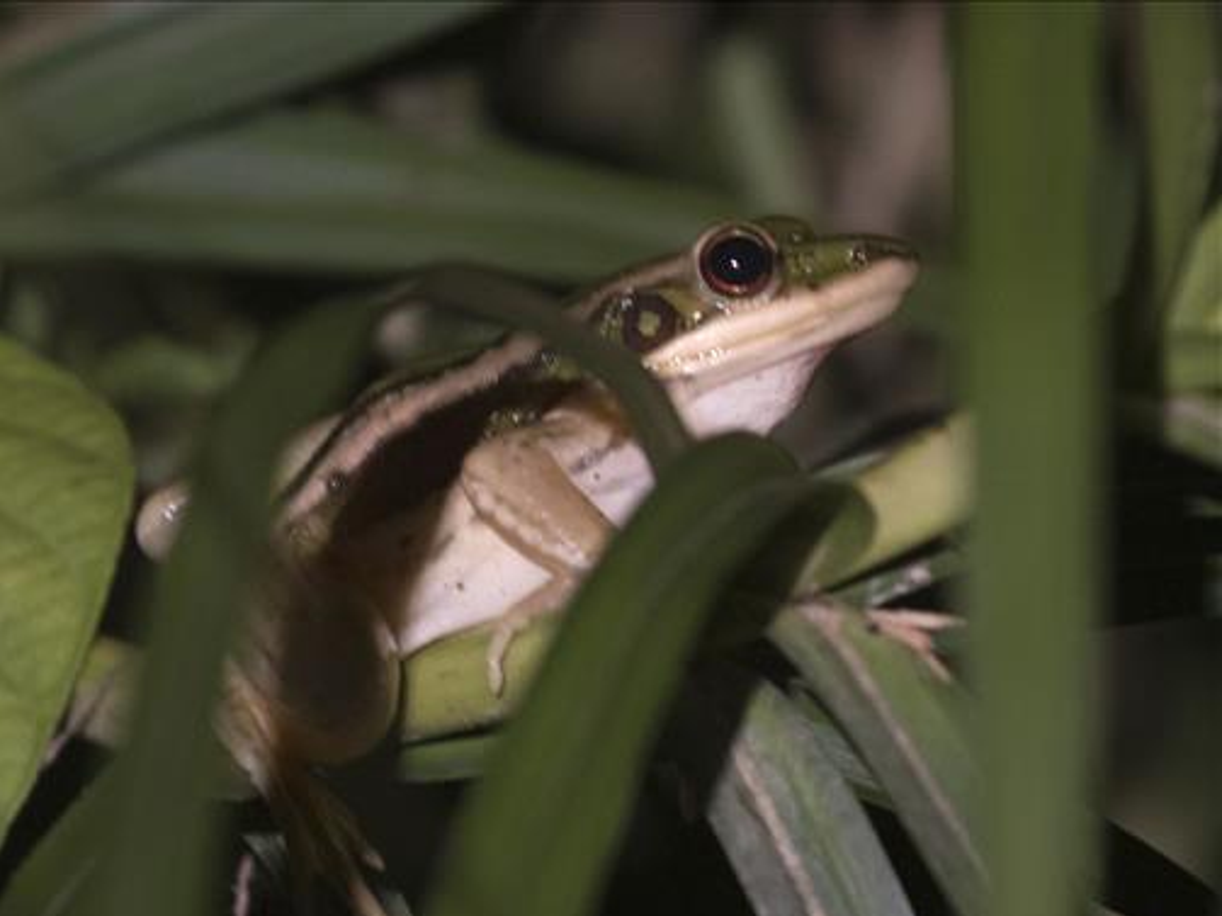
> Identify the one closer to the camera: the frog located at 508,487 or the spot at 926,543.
the spot at 926,543
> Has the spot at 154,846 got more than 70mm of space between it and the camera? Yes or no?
yes
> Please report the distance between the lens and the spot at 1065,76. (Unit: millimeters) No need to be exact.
145mm
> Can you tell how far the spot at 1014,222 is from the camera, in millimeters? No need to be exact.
137mm
